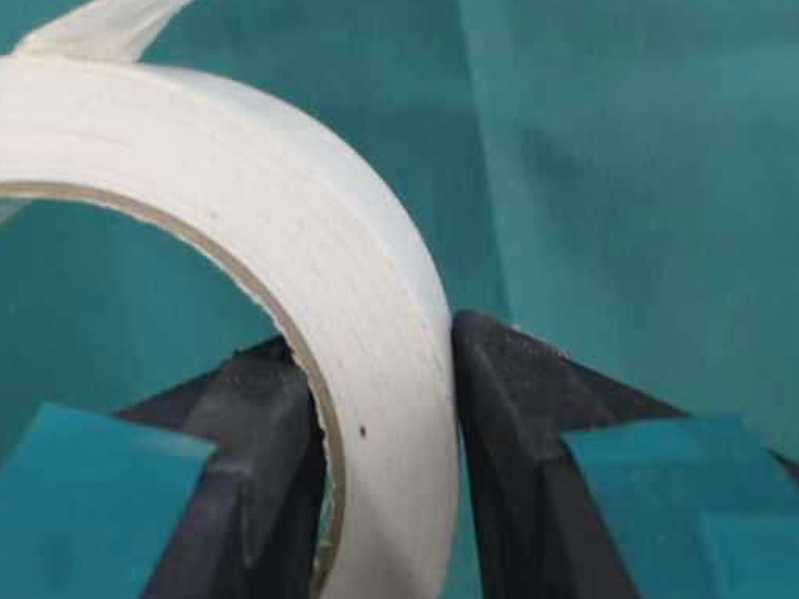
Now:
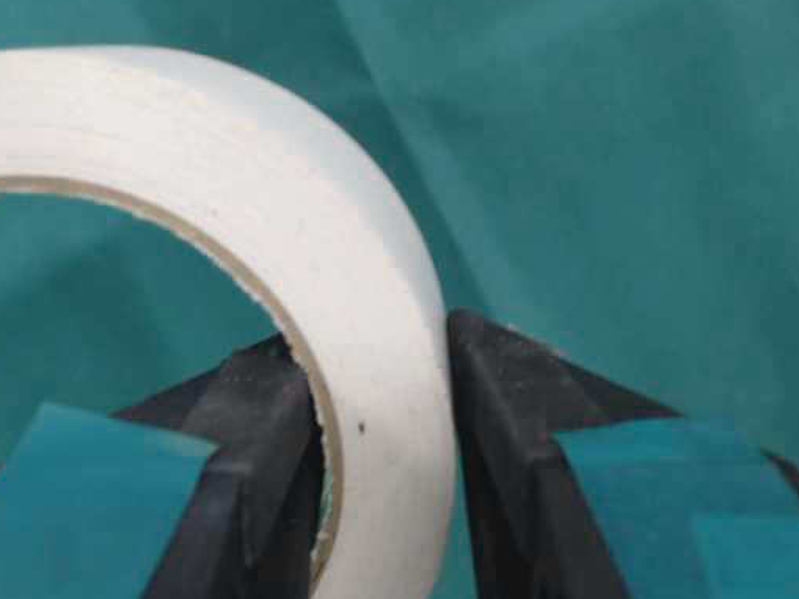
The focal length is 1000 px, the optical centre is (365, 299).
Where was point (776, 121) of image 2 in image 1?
out of view
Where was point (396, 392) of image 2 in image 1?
moved
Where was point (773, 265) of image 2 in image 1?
out of view
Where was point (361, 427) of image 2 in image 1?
moved
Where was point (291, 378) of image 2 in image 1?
on the gripper
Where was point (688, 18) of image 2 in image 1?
out of view
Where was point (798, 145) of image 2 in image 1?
out of view
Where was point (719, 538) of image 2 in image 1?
on the gripper
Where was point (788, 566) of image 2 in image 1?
on the gripper
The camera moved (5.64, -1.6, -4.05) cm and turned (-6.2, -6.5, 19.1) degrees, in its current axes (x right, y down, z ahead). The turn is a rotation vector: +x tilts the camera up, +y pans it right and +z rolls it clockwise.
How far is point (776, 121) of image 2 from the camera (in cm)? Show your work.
Match in image 1: out of view, so can't triangulate
Depth by eye ≈ 27.1 cm
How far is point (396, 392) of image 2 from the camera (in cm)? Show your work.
Match in image 1: it moved, so can't triangulate
Depth by eye ≈ 12.3 cm
